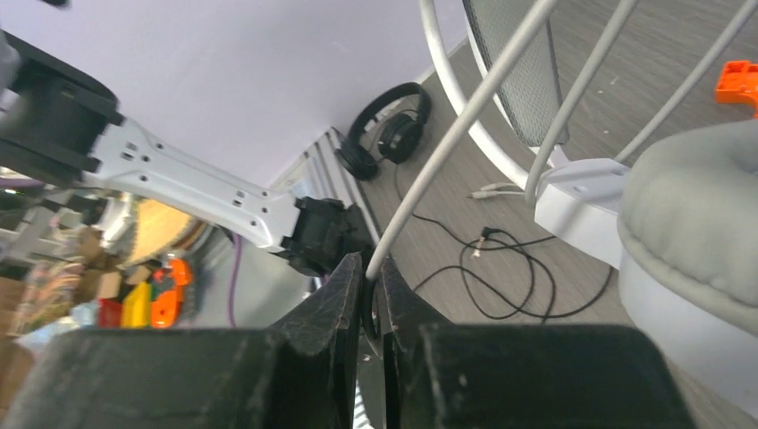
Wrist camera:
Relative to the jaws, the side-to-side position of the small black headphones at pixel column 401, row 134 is 4.2 centimetres right.
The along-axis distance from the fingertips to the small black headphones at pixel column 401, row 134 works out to 34.5 centimetres.
